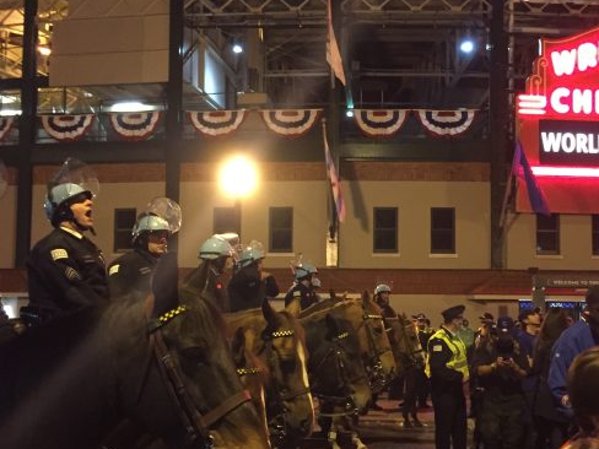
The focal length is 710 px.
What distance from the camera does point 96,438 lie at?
304cm

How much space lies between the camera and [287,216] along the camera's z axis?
1092 inches

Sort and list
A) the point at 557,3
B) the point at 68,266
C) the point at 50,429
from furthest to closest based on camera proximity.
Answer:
1. the point at 557,3
2. the point at 68,266
3. the point at 50,429

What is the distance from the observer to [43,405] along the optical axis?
2957 millimetres

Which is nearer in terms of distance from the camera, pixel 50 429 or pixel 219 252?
pixel 50 429

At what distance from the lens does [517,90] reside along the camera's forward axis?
90.0 feet

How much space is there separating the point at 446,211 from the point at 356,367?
60.1 feet

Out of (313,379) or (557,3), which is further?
(557,3)

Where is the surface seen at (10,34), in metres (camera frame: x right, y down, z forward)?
(-12.87, -8.46, 33.13)

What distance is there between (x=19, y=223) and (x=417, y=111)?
645 inches

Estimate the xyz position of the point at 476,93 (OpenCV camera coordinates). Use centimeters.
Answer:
(909, -669, 3617)

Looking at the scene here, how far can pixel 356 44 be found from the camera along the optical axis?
34.6 m

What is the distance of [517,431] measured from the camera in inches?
390

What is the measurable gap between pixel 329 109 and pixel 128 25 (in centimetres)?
844

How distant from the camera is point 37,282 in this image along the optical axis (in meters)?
5.08

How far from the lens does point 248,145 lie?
27819 mm

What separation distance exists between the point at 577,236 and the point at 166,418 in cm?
2629

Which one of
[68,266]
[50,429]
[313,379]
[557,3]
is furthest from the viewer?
[557,3]

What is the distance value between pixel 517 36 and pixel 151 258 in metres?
27.3

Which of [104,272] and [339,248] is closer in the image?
[104,272]

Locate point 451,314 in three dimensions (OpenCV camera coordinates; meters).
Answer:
(2.55, 1.52, 11.79)

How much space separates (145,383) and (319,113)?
24783mm

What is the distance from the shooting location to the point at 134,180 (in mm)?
28531
